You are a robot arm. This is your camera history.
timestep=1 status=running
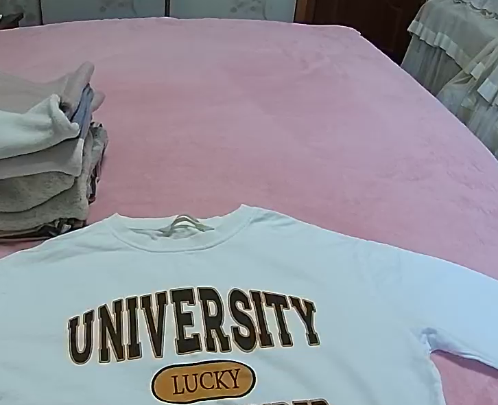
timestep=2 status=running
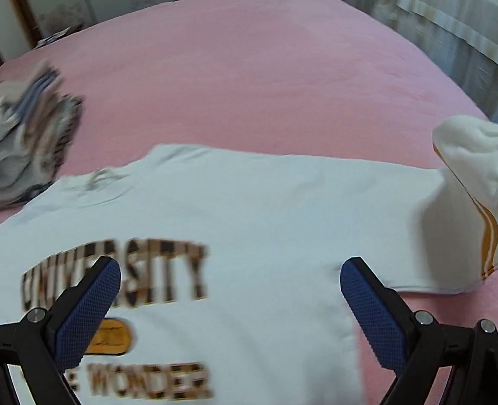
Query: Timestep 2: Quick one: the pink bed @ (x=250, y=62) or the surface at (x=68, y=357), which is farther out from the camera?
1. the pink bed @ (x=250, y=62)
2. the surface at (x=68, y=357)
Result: 1
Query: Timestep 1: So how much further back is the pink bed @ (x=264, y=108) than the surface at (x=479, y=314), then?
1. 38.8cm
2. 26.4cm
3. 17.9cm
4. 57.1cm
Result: 1
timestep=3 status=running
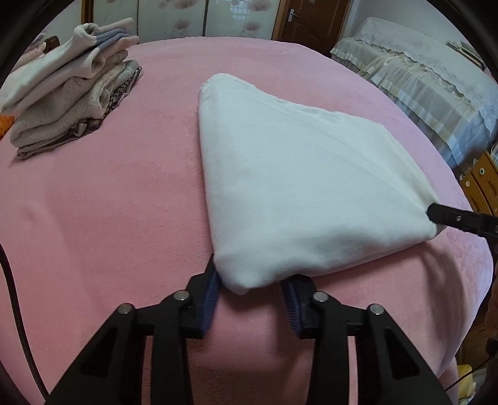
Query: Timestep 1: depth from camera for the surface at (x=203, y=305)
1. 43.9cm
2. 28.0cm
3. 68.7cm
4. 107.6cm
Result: 1
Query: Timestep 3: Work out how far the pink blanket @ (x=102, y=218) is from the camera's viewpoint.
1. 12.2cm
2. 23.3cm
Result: 1
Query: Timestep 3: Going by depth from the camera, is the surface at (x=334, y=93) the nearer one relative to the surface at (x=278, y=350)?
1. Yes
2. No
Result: 2
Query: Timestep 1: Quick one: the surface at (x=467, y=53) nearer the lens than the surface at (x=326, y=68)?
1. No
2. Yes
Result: 1
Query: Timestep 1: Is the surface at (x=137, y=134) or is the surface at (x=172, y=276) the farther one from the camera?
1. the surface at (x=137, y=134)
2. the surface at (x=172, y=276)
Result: 1
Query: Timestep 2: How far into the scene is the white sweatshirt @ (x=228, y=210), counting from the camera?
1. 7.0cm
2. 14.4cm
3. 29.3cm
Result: 3
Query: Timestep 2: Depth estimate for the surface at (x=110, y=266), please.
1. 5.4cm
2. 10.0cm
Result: 2
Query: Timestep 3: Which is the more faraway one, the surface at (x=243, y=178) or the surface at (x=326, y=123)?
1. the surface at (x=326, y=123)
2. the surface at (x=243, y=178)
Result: 1
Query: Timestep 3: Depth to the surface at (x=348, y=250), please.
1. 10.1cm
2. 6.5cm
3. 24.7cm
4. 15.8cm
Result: 1
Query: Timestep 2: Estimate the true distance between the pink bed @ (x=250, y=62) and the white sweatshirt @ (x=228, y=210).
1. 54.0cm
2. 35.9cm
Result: 2
